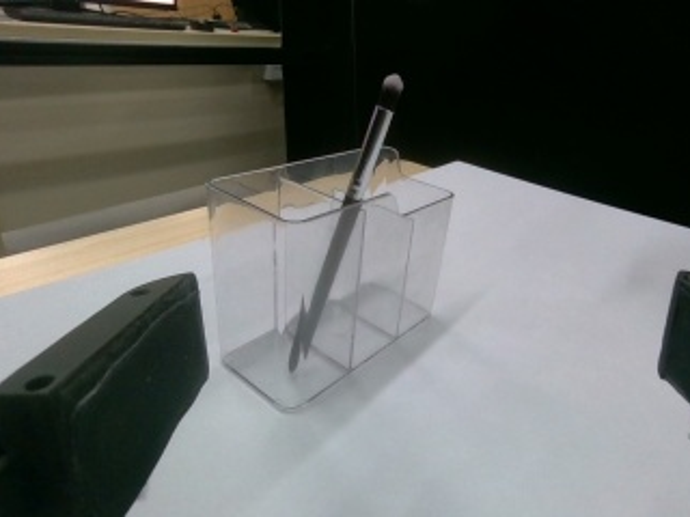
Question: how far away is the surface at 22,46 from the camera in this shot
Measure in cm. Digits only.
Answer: 85.9

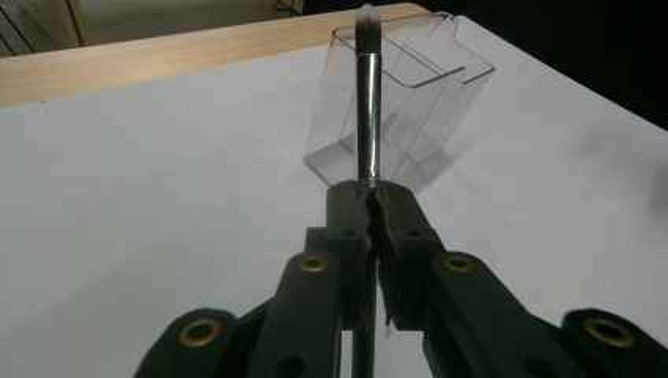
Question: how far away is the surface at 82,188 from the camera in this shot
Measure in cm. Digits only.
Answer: 20.2

